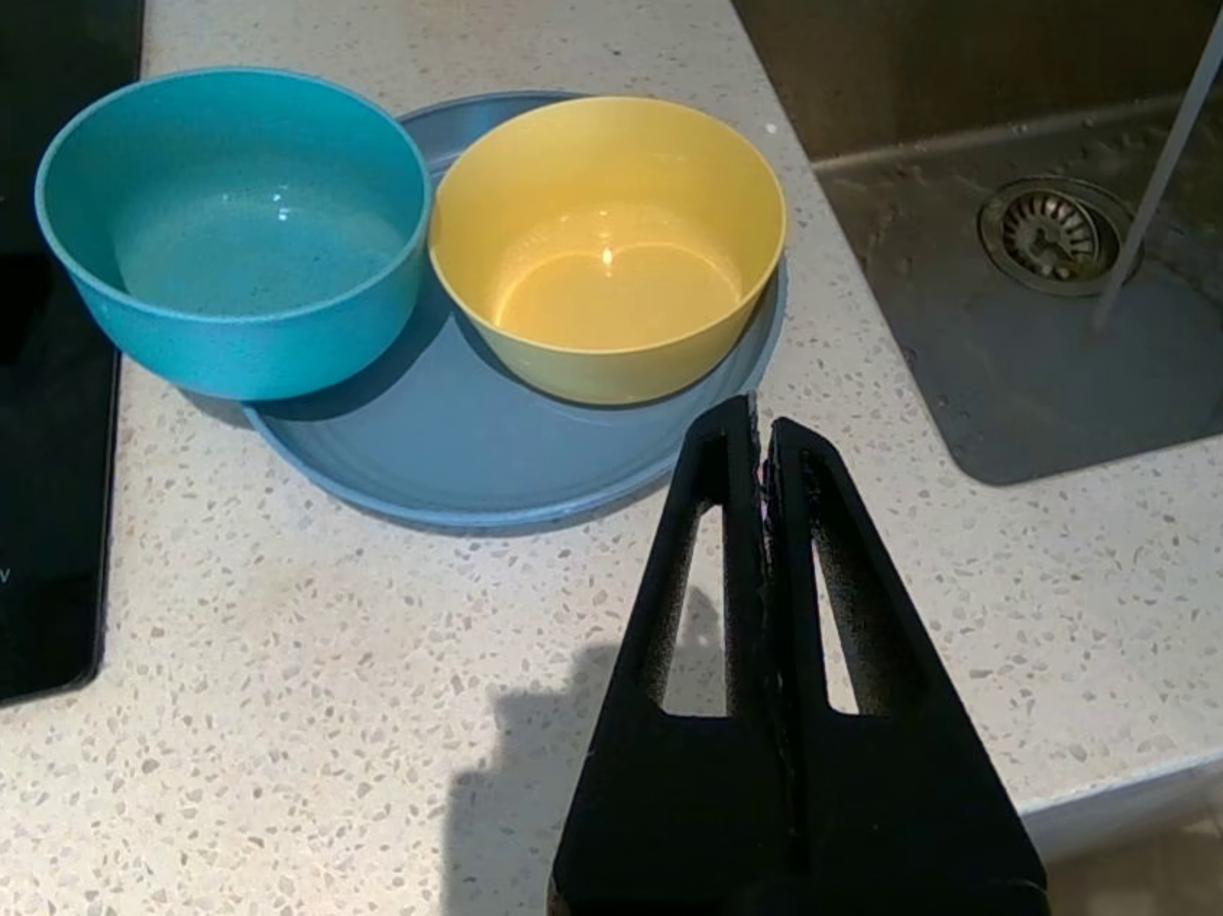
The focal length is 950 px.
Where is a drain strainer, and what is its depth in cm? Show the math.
Location: (1054, 220)
Endpoints: (980, 213), (1116, 252)
Span in pixels = √((1116 - 980)² + (252 - 213)²) = 141 px
True span ≈ 9.7 cm
Distance = focal length × true span / span in pixels = 950 × 9.7 / 141 = 65.4 cm
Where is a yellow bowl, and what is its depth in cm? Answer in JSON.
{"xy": [610, 209], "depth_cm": 36.5}
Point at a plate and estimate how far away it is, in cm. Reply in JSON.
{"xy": [436, 444], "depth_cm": 32.3}
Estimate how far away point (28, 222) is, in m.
0.384
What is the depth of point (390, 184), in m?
0.324
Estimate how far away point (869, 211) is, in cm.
66.6
